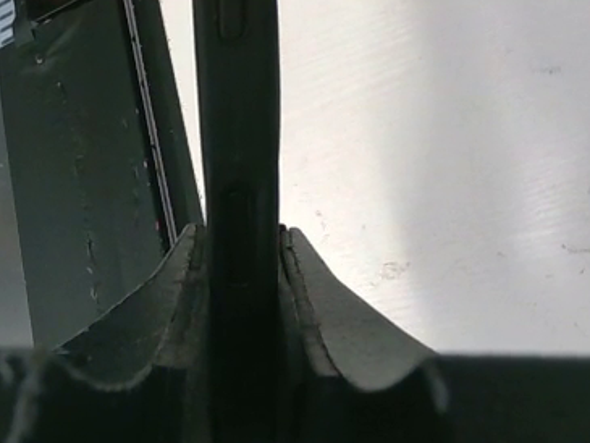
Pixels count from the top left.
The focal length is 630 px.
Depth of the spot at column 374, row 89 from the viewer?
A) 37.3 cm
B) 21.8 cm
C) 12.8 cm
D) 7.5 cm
A
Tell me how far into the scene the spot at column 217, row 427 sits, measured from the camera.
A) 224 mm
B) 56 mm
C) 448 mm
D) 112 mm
D
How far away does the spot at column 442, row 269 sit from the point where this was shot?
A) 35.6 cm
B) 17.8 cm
A
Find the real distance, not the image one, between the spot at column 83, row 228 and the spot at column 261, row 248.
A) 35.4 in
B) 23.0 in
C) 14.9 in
C
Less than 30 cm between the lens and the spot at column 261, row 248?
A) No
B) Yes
B
